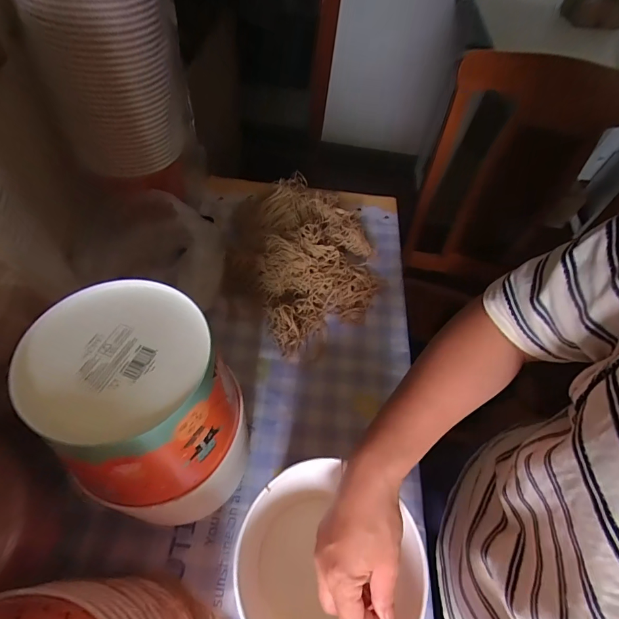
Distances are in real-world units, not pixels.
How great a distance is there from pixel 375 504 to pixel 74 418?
22.7cm

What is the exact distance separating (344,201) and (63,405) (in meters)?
0.656

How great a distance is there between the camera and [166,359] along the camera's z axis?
11.03 inches

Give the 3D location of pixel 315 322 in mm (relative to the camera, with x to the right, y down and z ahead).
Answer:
(10, 21, 604)

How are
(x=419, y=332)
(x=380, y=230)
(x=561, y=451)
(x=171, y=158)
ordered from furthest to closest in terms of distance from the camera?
(x=419, y=332), (x=380, y=230), (x=171, y=158), (x=561, y=451)

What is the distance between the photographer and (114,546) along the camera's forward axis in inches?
16.80

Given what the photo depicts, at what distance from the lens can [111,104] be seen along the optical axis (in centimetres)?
50.9

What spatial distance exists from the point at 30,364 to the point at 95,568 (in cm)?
27.6

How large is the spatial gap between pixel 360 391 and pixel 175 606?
0.329 m

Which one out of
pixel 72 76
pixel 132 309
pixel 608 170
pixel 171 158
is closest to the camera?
pixel 132 309

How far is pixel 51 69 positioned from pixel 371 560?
632mm

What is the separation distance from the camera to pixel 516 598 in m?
0.286

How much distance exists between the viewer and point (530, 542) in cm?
29.2

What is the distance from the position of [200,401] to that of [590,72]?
101.0 cm

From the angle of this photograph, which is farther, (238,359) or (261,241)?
(261,241)

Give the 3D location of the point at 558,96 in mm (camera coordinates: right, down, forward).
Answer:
(527, -451, 809)

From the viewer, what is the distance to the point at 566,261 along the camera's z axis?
0.294 meters

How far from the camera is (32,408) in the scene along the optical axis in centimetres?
24.4

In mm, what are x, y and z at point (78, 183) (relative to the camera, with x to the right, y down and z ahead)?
(-366, -199, 606)

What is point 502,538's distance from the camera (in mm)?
333

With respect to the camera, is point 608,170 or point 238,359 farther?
point 608,170

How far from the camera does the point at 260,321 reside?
609 mm

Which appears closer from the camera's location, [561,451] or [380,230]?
[561,451]
